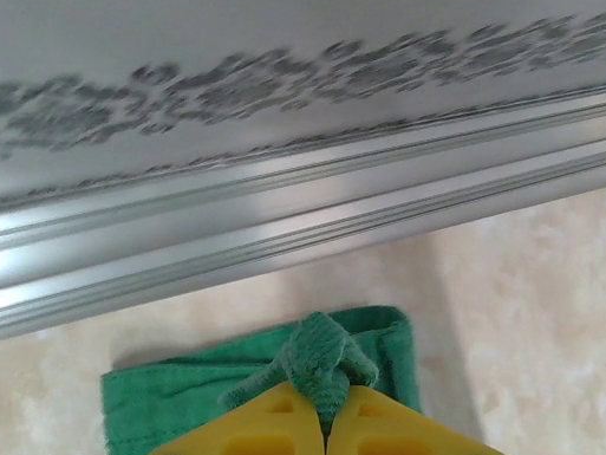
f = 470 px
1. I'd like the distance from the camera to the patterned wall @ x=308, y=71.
16.6 cm
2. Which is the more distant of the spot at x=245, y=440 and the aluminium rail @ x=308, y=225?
the aluminium rail @ x=308, y=225
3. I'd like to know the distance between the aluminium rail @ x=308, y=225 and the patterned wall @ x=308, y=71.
10.5 cm
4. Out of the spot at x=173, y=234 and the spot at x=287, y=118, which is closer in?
the spot at x=287, y=118
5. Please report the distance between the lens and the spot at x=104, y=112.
15.5 cm
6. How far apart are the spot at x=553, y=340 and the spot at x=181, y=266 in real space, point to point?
23.3 cm
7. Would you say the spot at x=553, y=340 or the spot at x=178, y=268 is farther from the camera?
the spot at x=553, y=340
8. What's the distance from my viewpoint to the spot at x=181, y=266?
23.4 cm
